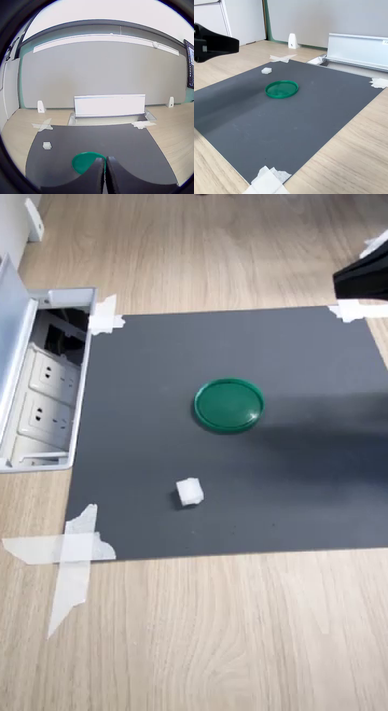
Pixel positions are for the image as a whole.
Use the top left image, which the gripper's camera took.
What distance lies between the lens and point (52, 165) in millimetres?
201

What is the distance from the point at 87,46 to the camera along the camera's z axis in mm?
433

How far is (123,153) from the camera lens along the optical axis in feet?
0.845

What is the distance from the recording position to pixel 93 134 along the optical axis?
0.348 m

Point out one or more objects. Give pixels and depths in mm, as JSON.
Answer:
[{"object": "wall", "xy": [99, 73], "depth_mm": 469}]

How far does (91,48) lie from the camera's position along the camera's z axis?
43.7cm

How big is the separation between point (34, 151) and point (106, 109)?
364 millimetres

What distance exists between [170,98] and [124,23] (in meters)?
0.463

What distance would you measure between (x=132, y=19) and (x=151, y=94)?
0.415 metres

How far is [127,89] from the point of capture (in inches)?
19.37

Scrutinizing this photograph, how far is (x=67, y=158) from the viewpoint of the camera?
0.238m

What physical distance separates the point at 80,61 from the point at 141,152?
0.403 meters

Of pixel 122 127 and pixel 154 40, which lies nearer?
pixel 122 127

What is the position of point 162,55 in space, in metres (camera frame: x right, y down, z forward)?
(0.318, -0.213, 0.442)

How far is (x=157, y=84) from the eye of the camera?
0.487 metres

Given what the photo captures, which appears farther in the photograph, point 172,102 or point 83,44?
point 172,102

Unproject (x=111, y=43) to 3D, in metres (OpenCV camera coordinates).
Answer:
(0.054, -0.230, 0.431)

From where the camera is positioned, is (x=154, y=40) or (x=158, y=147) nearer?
(x=158, y=147)
